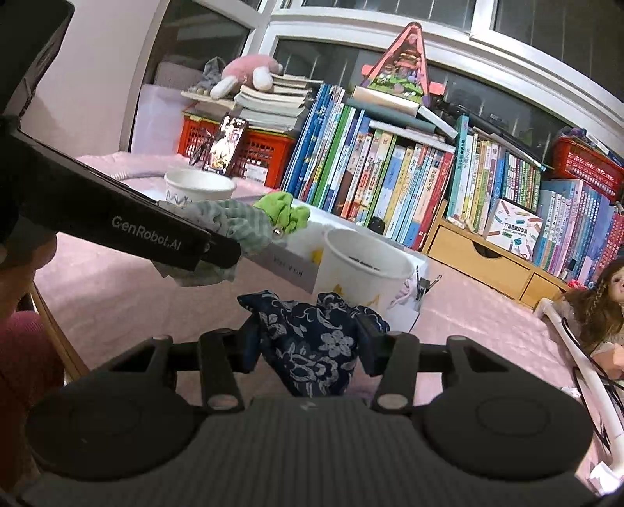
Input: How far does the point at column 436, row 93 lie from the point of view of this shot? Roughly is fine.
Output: 0.59 metres
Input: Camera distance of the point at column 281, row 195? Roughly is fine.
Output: 0.40 metres
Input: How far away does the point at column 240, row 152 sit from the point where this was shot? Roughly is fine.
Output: 0.67 metres
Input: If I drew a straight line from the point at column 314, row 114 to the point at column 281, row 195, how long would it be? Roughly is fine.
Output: 0.32 metres
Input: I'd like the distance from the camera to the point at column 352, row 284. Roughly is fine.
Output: 0.20 metres
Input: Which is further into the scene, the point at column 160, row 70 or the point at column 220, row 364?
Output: the point at column 160, row 70
